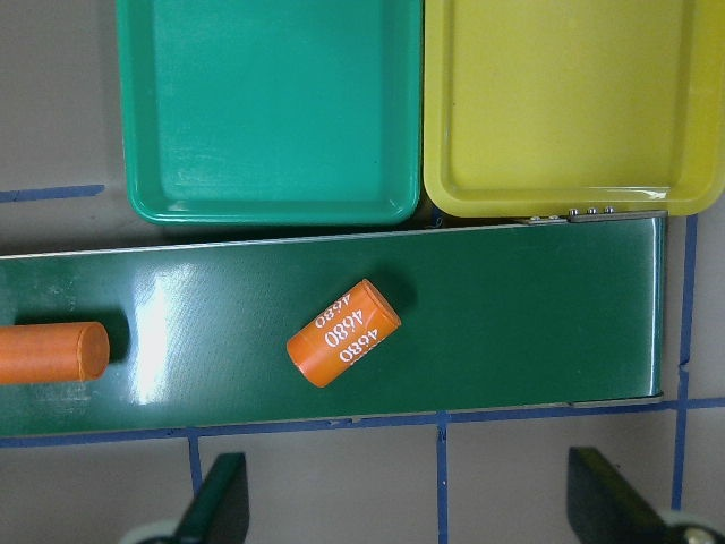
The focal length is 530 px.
[INFO] depth at pixel (551, 248): 41.9 cm
[INFO] farther from camera (pixel (306, 456) vs pixel (572, 519)): pixel (306, 456)
[INFO] 3D dist pixel (167, 322) to pixel (664, 261): 40.5 cm
[INFO] pixel (664, 261) range from camera: 42.3 cm
